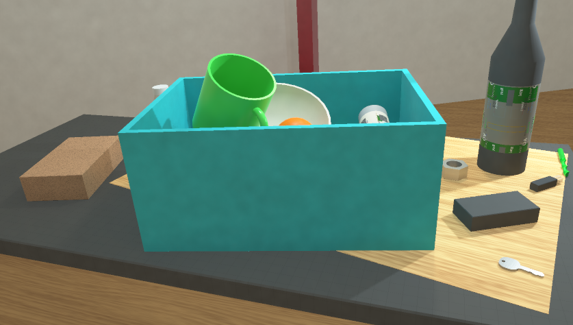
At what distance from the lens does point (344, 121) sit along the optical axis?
777mm

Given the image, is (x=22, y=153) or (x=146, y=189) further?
(x=22, y=153)

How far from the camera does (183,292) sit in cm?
180.7

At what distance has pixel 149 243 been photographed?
1.980ft

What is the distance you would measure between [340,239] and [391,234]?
65mm

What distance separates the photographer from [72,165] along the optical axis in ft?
2.527

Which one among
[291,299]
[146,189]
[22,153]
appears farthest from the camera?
[22,153]

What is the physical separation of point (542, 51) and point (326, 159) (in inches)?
15.75

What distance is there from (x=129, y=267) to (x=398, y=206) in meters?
0.356

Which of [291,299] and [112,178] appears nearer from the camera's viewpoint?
[291,299]

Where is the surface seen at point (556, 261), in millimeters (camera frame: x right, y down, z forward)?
(324, 119, 545)

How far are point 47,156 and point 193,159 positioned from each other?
412 mm

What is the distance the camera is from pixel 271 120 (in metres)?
0.694

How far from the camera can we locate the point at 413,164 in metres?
0.530

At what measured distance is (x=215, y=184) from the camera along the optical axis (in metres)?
0.559

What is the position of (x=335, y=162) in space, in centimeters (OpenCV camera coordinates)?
(5.7, 0.0, 53.6)

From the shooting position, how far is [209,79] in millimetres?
551

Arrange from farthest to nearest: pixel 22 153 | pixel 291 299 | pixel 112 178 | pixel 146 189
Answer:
pixel 22 153 > pixel 112 178 > pixel 146 189 > pixel 291 299

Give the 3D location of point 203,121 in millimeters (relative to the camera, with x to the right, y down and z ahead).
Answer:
(-106, -53, 584)

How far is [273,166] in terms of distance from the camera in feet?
1.782

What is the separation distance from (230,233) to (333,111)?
29.7 cm

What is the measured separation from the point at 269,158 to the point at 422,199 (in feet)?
0.626
